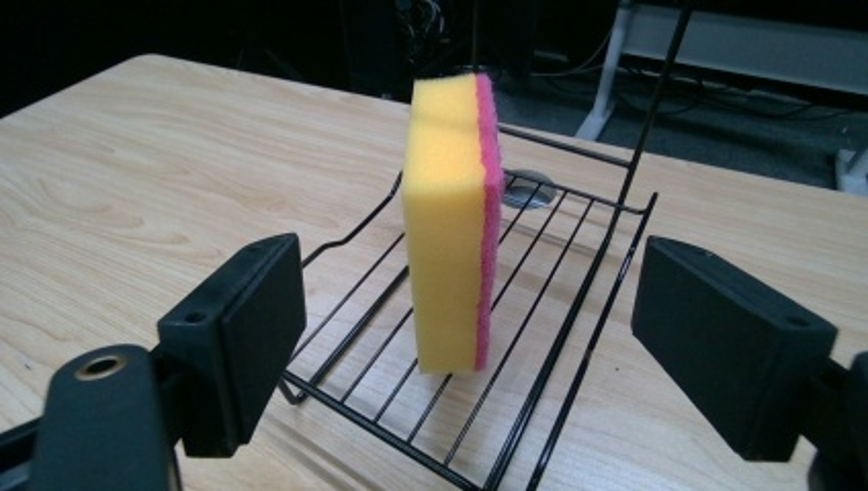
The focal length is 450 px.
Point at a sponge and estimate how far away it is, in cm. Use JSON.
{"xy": [453, 172], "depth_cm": 13.2}
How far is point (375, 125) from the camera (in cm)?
42.7
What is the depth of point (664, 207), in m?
0.326
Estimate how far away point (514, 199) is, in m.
0.339
